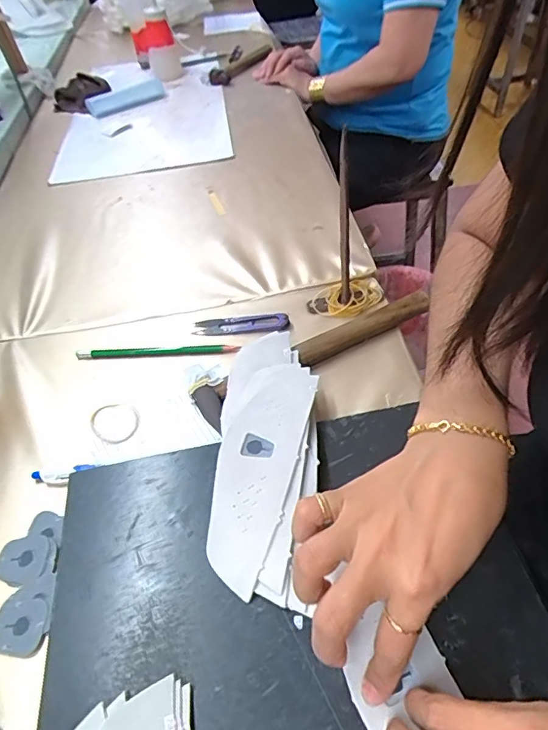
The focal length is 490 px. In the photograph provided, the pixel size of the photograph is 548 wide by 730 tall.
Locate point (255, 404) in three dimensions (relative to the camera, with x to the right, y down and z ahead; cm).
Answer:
(-1.4, 3.1, 37.8)

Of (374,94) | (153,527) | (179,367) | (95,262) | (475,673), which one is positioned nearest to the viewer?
(475,673)

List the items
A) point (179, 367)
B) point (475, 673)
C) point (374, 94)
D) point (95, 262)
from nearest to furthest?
point (475, 673)
point (179, 367)
point (95, 262)
point (374, 94)

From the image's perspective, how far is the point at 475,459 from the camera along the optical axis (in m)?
0.259

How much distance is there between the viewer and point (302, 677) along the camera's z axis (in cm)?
28.0

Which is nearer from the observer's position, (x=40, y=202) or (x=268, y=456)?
(x=268, y=456)

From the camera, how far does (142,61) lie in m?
1.099

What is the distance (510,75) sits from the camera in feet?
7.392

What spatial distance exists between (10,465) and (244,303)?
0.907 ft

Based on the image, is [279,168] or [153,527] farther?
[279,168]

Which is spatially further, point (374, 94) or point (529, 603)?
point (374, 94)

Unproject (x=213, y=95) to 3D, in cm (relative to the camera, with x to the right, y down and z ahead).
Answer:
(-12.0, -53.6, 96.7)

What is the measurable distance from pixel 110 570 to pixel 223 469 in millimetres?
101

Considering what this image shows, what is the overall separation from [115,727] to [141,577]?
0.084m

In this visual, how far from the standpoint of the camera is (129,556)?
0.336 m

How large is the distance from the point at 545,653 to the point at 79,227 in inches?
26.39

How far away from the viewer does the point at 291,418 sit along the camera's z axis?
0.370 metres

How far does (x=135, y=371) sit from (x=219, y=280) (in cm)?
15.5

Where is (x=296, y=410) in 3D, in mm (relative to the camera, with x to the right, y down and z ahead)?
(17, 36, 377)

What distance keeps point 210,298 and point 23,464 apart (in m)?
0.254

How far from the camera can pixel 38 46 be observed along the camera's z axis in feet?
3.987

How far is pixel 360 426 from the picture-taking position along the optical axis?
389mm

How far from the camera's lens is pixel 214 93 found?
0.975 metres
